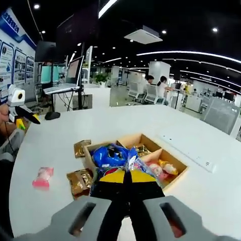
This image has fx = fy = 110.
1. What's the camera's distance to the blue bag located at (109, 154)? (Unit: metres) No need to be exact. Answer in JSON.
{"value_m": 0.2}
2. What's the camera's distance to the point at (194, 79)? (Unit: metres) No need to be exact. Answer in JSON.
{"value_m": 4.4}
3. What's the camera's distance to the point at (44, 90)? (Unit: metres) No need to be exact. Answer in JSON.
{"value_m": 0.6}
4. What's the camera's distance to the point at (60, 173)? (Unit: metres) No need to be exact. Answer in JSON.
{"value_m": 0.2}
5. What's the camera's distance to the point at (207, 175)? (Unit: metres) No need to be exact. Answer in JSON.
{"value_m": 0.2}
